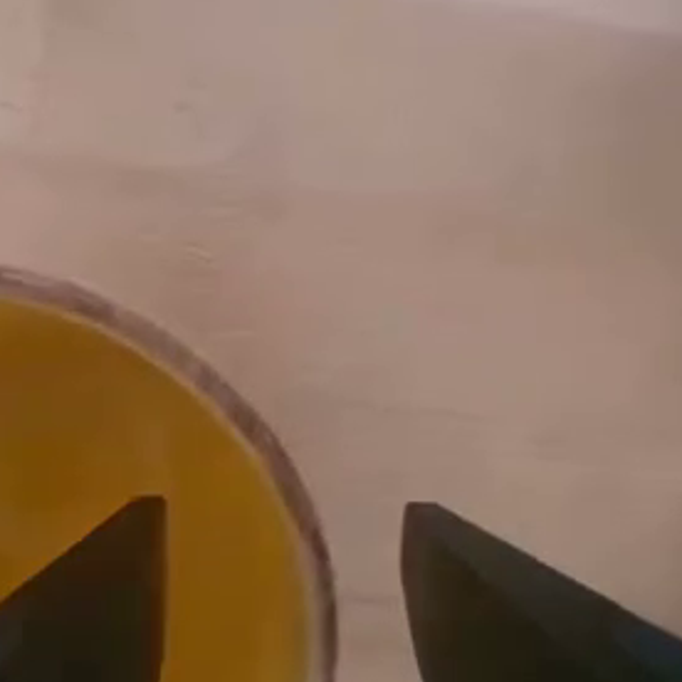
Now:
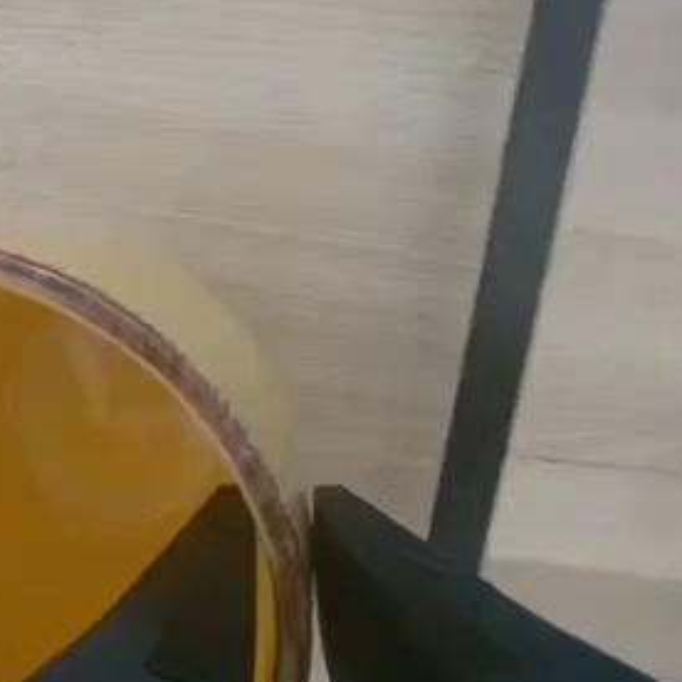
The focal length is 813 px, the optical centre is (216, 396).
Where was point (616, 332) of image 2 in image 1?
out of view
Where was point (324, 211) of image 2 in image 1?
out of view
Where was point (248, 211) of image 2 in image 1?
out of view
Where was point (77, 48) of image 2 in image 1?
out of view
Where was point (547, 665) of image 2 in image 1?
on the gripper
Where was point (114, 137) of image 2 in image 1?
out of view
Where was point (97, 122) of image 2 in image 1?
out of view
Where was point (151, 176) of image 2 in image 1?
out of view
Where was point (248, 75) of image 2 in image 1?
out of view
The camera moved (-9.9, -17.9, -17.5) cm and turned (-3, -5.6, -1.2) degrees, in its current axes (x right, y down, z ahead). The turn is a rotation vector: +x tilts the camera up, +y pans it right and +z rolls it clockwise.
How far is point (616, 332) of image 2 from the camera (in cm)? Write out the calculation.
In image 1: out of view, so can't triangulate
Estimated depth ≈ 32.7 cm
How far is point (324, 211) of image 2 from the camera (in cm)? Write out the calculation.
In image 1: out of view, so can't triangulate
Estimated depth ≈ 32.3 cm
